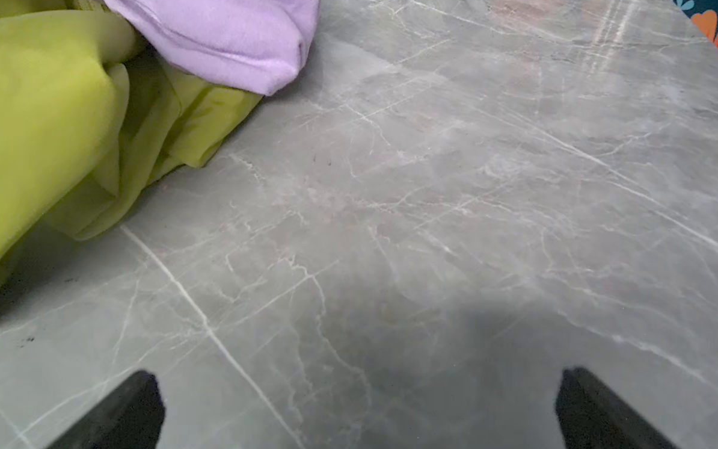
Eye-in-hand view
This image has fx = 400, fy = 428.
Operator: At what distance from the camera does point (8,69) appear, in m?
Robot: 0.120
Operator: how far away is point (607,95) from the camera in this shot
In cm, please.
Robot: 25.1
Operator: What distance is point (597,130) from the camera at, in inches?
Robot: 9.3
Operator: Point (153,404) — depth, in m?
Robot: 0.099
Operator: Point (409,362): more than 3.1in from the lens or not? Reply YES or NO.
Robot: YES
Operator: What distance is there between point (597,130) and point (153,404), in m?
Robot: 0.251
